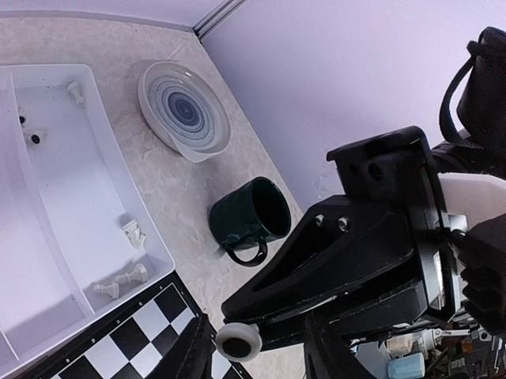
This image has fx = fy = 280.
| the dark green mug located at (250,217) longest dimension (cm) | 12 |
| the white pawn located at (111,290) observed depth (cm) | 23 |
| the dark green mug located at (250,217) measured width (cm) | 8 |
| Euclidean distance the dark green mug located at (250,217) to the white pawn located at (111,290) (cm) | 18 |
